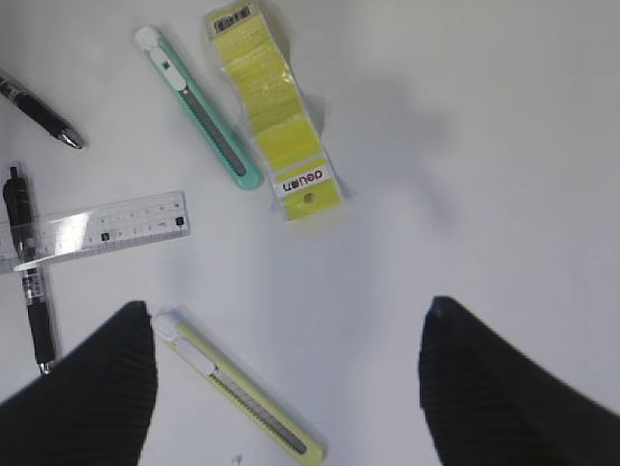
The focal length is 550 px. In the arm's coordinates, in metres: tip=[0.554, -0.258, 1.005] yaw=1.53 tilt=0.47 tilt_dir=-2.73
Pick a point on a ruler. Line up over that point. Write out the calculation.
Ruler: pixel (141, 221)
Spot straight below the gripper: (354, 239)
Error right in the image: about -0.138 m
Error up in the image: about 0.009 m
Image right, in the arm's axes = (cos(yaw), sin(yaw)) = (cos(1.53), sin(1.53)) = (0.041, 0.999)
Image up, in the arm's axes = (-sin(yaw), cos(yaw)) = (-0.999, 0.041)
Move = error right * image right + error up * image up = -0.138 * (0.041, 0.999) + 0.009 * (-0.999, 0.041) = (-0.015, -0.137) m
Goal = tip + move = (0.554, -0.258) + (-0.015, -0.137) = (0.539, -0.395) m
Distance to move = sqrt((-0.015)^2 + (-0.137)^2) = 0.138 m
Lined up before the move (within 0.02 m)? 0.138 >= 0.02, so no
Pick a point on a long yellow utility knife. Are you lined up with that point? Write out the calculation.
Long yellow utility knife: pixel (170, 327)
Spot straight below the gripper: (354, 239)
Error right in the image: about -0.112 m
Error up in the image: about -0.055 m
Image right, in the arm's axes = (cos(yaw), sin(yaw)) = (cos(1.53), sin(1.53)) = (0.041, 0.999)
Image up, in the arm's axes = (-sin(yaw), cos(yaw)) = (-0.999, 0.041)
Move = error right * image right + error up * image up = -0.112 * (0.041, 0.999) + (-0.055) * (-0.999, 0.041) = (0.050, -0.114) m
Goal = tip + move = (0.554, -0.258) + (0.050, -0.114) = (0.604, -0.372) m
Distance to move = sqrt(0.050^2 + (-0.114)^2) = 0.124 m
Lined up (within 0.02 m)? 0.124 >= 0.02, so no
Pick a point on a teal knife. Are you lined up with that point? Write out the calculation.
Teal knife: pixel (217, 133)
Spot straight below the gripper: (354, 239)
Error right in the image: about -0.086 m
Error up in the image: about 0.066 m
Image right, in the arm's axes = (cos(yaw), sin(yaw)) = (cos(1.53), sin(1.53)) = (0.041, 0.999)
Image up, in the arm's axes = (-sin(yaw), cos(yaw)) = (-0.999, 0.041)
Move = error right * image right + error up * image up = -0.086 * (0.041, 0.999) + 0.066 * (-0.999, 0.041) = (-0.069, -0.083) m
Goal = tip + move = (0.554, -0.258) + (-0.069, -0.083) = (0.485, -0.341) m
Distance to move = sqrt((-0.069)^2 + (-0.083)^2) = 0.108 m
Lined up (within 0.02 m)? 0.108 >= 0.02, so no
